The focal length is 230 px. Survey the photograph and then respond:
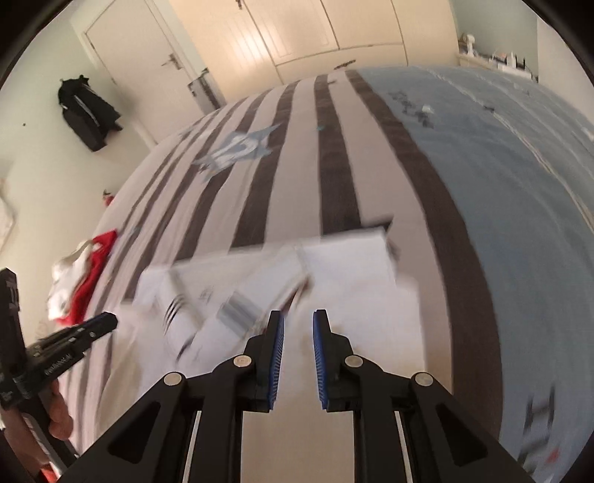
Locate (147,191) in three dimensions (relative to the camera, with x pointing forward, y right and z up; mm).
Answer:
(533, -421, 184)

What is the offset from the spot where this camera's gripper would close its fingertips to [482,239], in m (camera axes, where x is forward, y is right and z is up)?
(0.023, 0.162, 0.051)

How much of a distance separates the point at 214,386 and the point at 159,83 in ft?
8.66

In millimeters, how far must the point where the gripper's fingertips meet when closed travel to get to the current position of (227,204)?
258

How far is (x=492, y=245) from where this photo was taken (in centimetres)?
14.6

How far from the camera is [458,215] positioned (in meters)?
0.18

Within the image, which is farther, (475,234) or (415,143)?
(415,143)

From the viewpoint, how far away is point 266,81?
1.21 metres

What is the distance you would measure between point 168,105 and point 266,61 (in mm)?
1341

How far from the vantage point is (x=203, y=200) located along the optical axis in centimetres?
37.0

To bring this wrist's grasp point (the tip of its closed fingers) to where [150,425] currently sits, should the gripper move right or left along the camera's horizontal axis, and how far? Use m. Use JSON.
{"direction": "left", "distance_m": 0.047}

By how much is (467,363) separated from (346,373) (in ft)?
0.36

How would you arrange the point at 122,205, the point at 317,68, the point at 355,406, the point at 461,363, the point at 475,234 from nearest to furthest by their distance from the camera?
the point at 355,406 → the point at 461,363 → the point at 475,234 → the point at 122,205 → the point at 317,68

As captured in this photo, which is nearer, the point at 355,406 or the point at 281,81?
the point at 355,406

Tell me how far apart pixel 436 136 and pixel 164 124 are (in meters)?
2.65

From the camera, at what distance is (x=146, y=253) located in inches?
13.68

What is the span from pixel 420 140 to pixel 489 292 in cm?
22.9

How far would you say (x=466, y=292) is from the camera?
0.452 feet

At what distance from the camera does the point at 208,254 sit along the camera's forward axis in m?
0.28

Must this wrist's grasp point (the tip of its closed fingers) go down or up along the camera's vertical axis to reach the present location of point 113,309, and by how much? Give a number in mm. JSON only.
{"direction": "down", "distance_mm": 56}

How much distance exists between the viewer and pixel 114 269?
37.5 centimetres

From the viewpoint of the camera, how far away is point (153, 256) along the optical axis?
33.3 cm

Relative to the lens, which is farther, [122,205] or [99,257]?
[122,205]

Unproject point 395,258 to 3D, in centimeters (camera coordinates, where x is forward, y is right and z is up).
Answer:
(17.5, 8.0, -0.2)

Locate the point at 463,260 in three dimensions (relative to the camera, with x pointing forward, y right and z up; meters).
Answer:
(0.152, 0.136, -0.003)

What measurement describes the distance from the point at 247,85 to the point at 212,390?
170.4 cm

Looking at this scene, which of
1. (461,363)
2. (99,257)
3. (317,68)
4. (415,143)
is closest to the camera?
(461,363)
